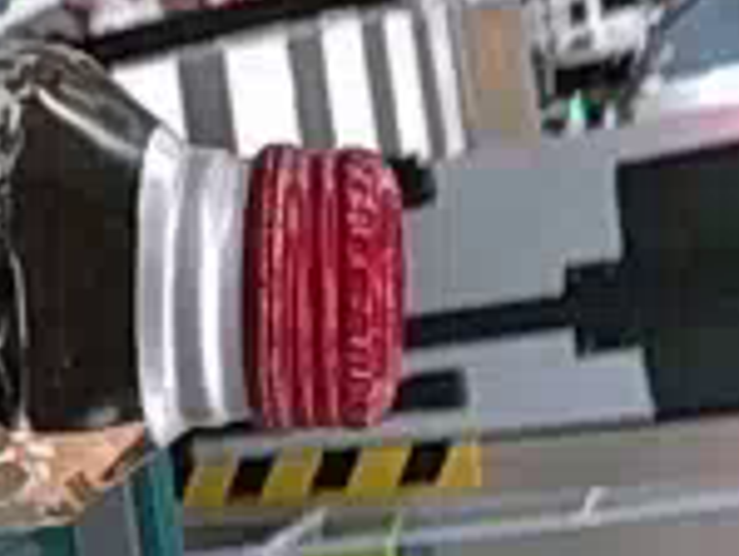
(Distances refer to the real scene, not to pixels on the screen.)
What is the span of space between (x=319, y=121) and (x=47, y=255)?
3975 millimetres

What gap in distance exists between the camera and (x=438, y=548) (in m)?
2.172

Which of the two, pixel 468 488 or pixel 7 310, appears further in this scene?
pixel 468 488

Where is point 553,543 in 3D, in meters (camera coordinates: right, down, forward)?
(0.353, 0.516, 2.102)

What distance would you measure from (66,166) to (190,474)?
2.299 metres

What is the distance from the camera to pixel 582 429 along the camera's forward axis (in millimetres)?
2111

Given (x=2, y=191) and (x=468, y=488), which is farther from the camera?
(x=468, y=488)

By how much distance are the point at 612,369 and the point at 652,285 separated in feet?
2.797

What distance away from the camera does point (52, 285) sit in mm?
122

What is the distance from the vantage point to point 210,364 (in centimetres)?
13.0

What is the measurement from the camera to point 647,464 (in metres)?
2.042

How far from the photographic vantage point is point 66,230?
0.403 ft

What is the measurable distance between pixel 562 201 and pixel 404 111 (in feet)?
10.476

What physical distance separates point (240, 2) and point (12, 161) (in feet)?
5.348

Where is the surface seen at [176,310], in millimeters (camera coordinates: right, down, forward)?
(-23, 4, 128)

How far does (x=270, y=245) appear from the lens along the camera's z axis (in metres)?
0.129

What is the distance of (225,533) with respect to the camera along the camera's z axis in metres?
2.173

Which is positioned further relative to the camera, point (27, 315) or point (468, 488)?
point (468, 488)

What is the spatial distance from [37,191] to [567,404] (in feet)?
6.711

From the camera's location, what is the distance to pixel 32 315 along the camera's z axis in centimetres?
12.1

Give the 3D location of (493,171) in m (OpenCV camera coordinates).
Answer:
(0.247, -0.215, 2.189)
